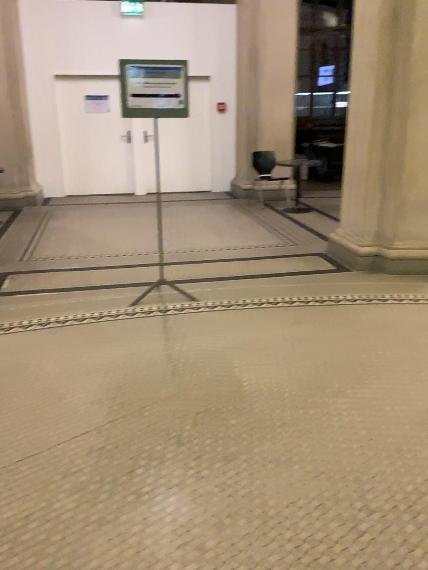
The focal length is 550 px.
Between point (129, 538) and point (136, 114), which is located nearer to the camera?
point (129, 538)

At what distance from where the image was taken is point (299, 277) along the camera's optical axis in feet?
16.0

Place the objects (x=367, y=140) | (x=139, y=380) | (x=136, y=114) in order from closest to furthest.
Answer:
(x=139, y=380) → (x=136, y=114) → (x=367, y=140)

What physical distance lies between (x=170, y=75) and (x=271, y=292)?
187 cm

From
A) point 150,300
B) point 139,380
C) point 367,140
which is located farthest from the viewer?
point 367,140

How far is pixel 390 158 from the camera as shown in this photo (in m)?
4.82

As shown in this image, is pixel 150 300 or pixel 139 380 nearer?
pixel 139 380

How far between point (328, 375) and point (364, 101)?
9.05ft

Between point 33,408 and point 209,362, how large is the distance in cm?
104

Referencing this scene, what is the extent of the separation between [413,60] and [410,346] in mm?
2518

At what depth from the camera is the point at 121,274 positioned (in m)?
4.94

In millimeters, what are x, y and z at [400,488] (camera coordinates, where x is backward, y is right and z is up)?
(-2214, 750, -820)

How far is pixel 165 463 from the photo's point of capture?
240 cm

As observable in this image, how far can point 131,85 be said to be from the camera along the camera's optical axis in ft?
12.9

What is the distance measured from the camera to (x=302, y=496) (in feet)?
7.17

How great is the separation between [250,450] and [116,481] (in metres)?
0.61

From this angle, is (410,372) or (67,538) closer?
(67,538)

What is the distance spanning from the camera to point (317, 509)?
211 cm

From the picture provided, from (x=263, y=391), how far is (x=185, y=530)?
3.58ft

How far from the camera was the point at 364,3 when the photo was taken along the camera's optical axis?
4535mm

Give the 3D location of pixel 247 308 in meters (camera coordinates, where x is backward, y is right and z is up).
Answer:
(-4.20, 0.26, -0.18)

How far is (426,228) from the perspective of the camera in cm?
488

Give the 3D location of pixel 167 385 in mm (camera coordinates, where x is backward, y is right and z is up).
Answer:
(-3071, -257, -562)
